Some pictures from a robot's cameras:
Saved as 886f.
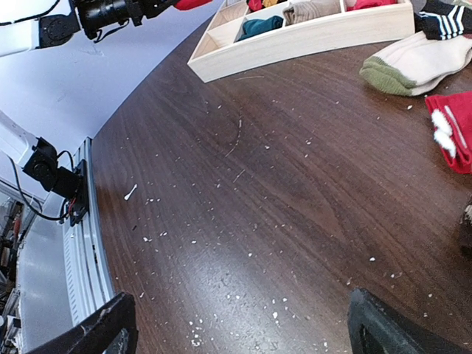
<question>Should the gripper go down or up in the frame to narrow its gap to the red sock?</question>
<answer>up</answer>
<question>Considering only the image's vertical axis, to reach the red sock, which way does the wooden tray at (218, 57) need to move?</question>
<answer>down</answer>
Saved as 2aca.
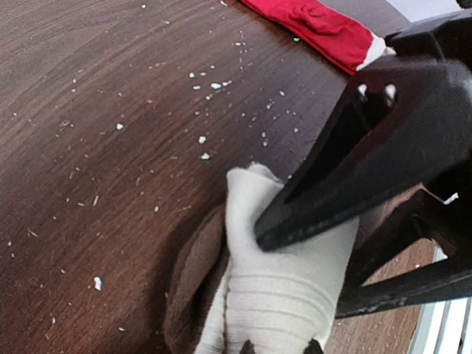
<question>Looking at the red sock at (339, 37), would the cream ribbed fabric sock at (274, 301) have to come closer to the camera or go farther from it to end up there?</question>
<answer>farther</answer>
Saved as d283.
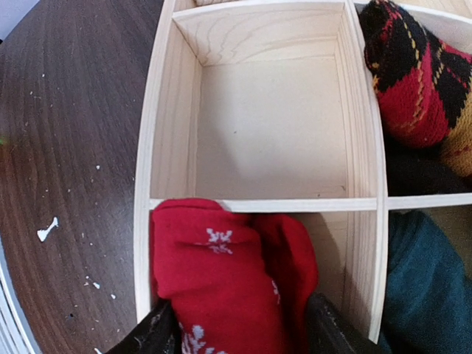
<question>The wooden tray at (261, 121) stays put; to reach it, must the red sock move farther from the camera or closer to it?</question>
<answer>farther</answer>
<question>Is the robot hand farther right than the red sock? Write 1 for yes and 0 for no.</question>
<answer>1</answer>
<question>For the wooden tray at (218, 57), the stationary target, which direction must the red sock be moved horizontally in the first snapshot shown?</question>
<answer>left</answer>
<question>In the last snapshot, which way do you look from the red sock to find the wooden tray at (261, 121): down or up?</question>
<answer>up</answer>
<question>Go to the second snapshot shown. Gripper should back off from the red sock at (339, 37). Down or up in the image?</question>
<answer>down</answer>
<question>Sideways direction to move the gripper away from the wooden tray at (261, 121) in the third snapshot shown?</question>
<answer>left</answer>
